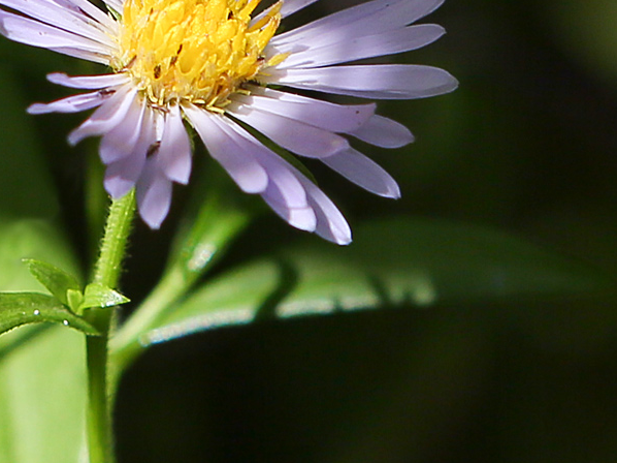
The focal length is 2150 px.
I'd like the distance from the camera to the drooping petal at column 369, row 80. 12.5 cm.
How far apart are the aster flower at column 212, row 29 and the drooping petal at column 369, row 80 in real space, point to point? 1.1 cm.
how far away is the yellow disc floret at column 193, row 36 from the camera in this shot 12.9 cm.
